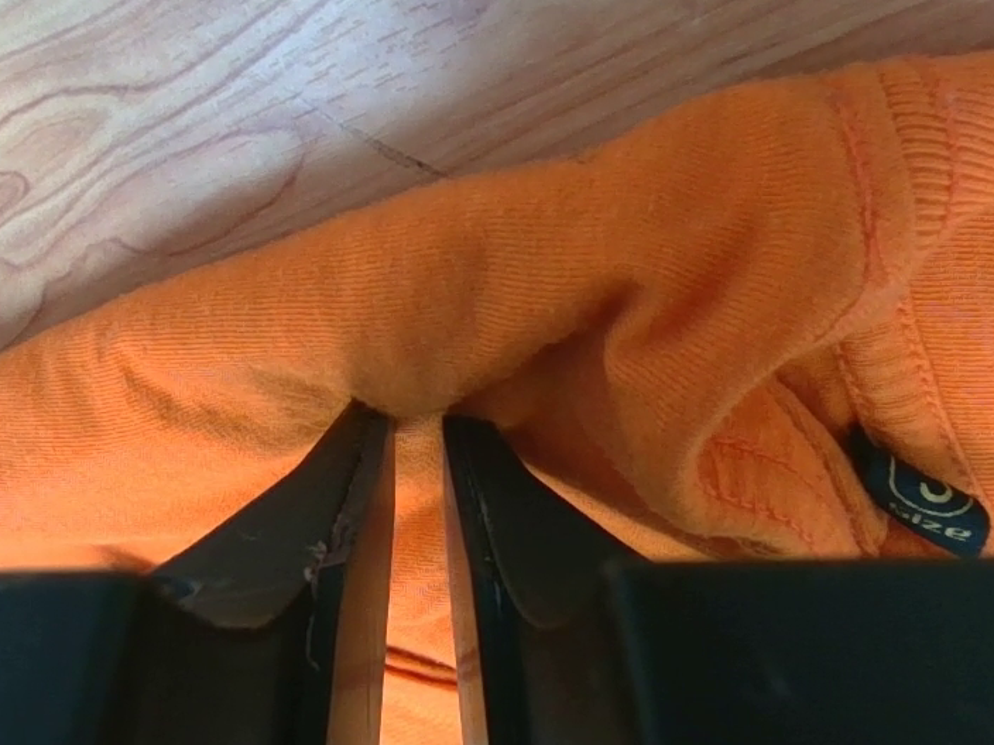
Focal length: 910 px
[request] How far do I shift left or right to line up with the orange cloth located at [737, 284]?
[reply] 3.6cm to the right.
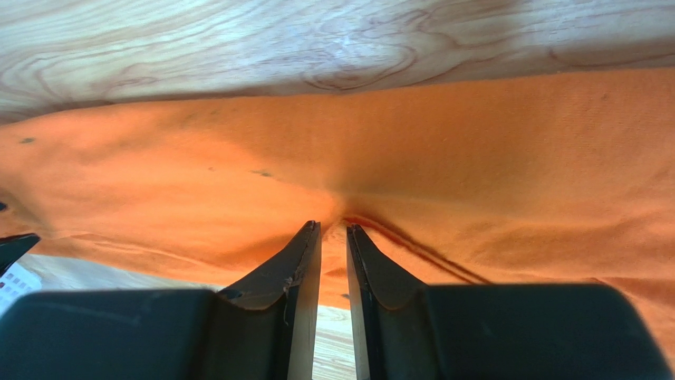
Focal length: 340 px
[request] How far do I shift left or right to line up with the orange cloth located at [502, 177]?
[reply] 5.9cm to the right.
